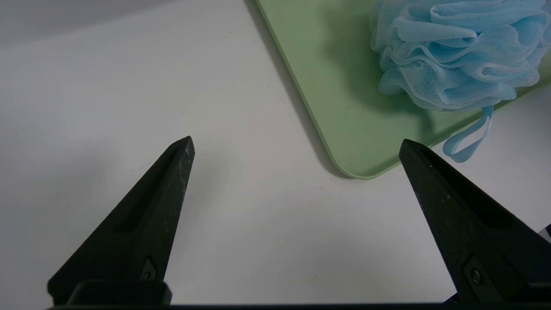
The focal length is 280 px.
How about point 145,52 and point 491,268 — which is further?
point 145,52

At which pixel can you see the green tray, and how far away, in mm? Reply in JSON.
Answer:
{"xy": [339, 125], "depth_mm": 265}

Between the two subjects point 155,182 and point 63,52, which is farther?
point 63,52

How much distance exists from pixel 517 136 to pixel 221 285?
358 mm

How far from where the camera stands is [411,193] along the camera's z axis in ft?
0.90

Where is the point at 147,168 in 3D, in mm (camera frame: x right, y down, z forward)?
(-104, 10, 225)

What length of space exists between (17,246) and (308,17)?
0.31 meters

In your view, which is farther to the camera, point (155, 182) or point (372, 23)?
point (372, 23)

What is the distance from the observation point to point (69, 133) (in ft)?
0.71

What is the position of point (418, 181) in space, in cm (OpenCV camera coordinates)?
(5.7, 1.0, 10.9)

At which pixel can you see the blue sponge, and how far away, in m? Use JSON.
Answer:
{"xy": [456, 56], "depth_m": 0.201}

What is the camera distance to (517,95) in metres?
0.32

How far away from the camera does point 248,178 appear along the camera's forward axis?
241 mm

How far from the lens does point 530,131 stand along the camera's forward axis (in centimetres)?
32.0

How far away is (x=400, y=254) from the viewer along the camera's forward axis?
10.32 inches

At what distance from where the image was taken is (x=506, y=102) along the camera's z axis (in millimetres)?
315

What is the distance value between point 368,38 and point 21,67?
310 mm

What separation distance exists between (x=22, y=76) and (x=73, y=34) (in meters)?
0.05

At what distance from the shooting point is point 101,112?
0.22 metres
